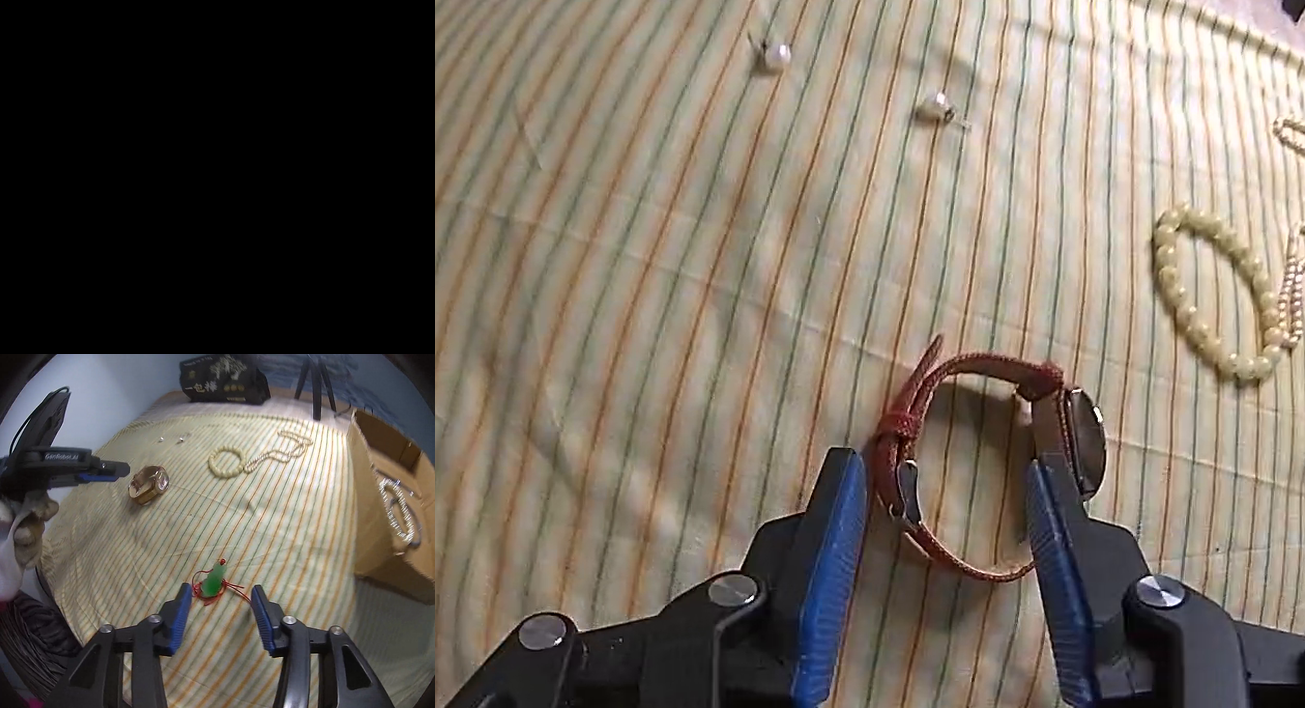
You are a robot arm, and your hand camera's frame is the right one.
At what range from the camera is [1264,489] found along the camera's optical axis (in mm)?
187

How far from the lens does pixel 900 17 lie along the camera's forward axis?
20.5 cm

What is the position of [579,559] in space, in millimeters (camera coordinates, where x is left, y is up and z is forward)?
(75, -53, 146)

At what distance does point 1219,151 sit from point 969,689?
0.22m

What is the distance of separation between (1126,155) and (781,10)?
134 mm

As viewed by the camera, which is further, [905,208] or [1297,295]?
[1297,295]

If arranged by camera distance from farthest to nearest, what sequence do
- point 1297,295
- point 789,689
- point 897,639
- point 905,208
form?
point 1297,295 > point 905,208 > point 897,639 > point 789,689

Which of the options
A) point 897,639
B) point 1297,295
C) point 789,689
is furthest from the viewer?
point 1297,295

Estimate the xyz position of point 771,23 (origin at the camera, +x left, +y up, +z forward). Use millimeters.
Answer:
(36, 111, 195)

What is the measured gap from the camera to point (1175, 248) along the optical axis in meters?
0.20

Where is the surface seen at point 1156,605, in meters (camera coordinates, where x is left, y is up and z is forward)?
(-0.036, -0.034, 0.073)

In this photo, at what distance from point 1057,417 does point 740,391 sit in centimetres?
8.3

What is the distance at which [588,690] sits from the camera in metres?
0.07

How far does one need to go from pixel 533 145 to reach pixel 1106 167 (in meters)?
0.19

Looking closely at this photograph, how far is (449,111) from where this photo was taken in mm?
162

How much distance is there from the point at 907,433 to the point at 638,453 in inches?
2.72

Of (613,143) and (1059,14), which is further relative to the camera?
(1059,14)

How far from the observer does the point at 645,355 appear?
0.530 ft

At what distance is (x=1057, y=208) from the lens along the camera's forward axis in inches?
7.82

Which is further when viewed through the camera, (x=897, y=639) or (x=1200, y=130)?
(x=1200, y=130)

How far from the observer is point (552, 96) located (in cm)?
17.1

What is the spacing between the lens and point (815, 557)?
9.1cm

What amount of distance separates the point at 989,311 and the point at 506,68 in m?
0.17
